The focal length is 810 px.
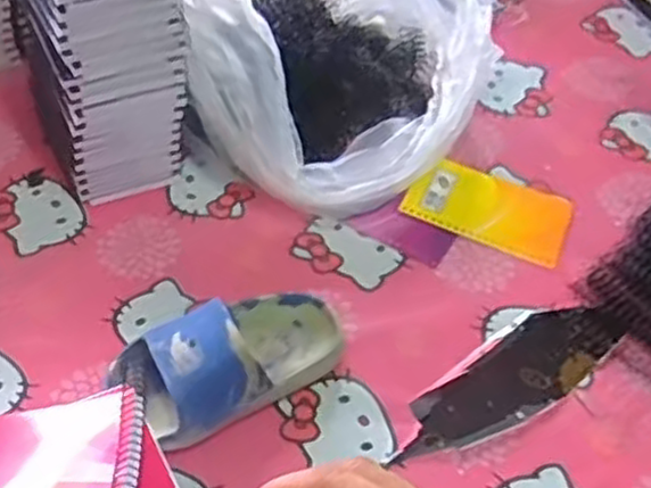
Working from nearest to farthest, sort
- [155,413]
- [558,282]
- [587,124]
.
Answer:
1. [155,413]
2. [558,282]
3. [587,124]

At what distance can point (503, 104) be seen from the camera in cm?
81.6

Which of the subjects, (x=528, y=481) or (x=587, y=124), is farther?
(x=587, y=124)

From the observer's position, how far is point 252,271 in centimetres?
64.0

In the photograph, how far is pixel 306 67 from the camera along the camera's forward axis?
710 mm

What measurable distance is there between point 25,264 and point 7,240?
3.0 centimetres

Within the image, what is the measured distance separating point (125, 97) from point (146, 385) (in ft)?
0.71

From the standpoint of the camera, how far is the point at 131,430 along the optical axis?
369mm

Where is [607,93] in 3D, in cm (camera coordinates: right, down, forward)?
(26.1, -13.9, 85.4)

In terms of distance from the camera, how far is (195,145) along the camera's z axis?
0.69 m

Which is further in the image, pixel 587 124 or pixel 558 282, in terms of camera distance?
pixel 587 124

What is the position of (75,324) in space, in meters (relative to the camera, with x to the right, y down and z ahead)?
(-0.186, 0.060, 0.582)

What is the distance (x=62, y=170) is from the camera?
0.68 meters

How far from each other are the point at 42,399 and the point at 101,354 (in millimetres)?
55

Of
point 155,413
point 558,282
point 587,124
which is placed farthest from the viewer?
point 587,124

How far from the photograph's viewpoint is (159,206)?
669 mm

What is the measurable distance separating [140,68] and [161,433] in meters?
0.26

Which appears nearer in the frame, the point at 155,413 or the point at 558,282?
the point at 155,413

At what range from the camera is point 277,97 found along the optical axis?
2.098ft

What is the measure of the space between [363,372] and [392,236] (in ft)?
0.45

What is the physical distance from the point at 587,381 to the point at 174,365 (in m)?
0.30

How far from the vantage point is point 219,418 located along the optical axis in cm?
52.1

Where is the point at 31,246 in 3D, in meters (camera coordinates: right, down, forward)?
(-0.235, 0.001, 0.621)
